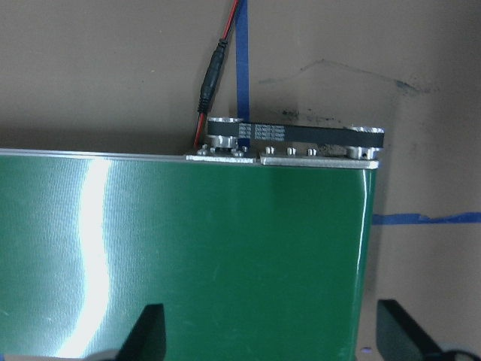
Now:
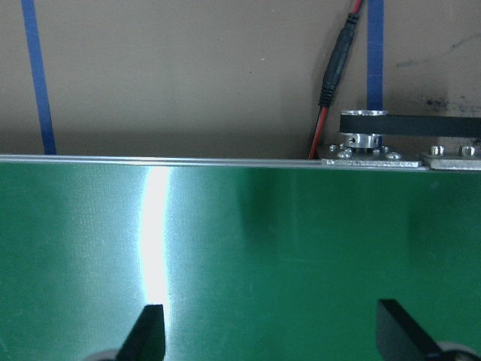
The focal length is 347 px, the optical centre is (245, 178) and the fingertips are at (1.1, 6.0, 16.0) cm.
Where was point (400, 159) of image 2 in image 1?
[242, 157]
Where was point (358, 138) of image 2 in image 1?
[221, 140]
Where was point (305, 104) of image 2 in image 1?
[188, 110]
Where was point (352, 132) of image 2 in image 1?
[215, 135]
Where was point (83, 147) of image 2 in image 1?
out of view
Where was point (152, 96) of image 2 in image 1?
[60, 97]
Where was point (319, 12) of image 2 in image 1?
[197, 36]
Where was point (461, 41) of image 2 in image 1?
[306, 66]
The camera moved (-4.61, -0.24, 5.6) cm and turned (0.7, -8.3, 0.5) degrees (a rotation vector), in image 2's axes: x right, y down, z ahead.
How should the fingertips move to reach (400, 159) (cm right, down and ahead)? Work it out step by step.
Same point in image 1: (242, 157)
Lens distortion: small
Without the rotation = (242, 157) rotated by (-0.7, 8.3, -0.5) degrees = (292, 161)
Shift in x = 292 - 400 = -108 px
Pixels from centre = 292 - 245 = 47 px
Depth = (focal length * move right - pixels from centre * move ahead) / shift = (347 * (-4.61) - 47 * 5.6) / (-108) = (-1599.67 - 263.2) / (-108) = -1862.87 / (-108) = 17.2 cm
Right of the camera = (x - centre x) * depth / focal length = (400 - 245) * 17.2 / 347 = 7.7 cm
Down from the camera = (y - centre y) * depth / focal length = (159 - 178) * 17.2 / 347 = -0.9 cm
From the fingertips = (right, down, depth) - fingertips = (7.7, -0.9, 17.2) - (1.1, 6.0, 16.0) = (6.6, -6.9, 1.2) cm
Between the fingers? no
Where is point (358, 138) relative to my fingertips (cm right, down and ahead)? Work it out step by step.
Same point in image 1: (221, 140)
Lens distortion: small
Without the rotation = (221, 140) rotated by (-0.7, 8.3, -0.5) degrees = (271, 144)
Shift in x = 271 - 358 = -87 px
Pixels from centre = 271 - 245 = 26 px
Depth = (focal length * move right - pixels from centre * move ahead) / shift = (347 * (-4.61) - 26 * 5.6) / (-87) = (-1599.67 - 145.6) / (-87) = -1745.27 / (-87) = 20.1 cm
Right of the camera = (x - centre x) * depth / focal length = (358 - 245) * 20.1 / 347 = 6.5 cm
Down from the camera = (y - centre y) * depth / focal length = (138 - 178) * 20.1 / 347 = -2.3 cm
From the fingertips = (right, down, depth) - fingertips = (6.5, -2.3, 20.1) - (1.1, 6.0, 16.0) = (5.4, -8.3, 4.1) cm
Between the fingers? no
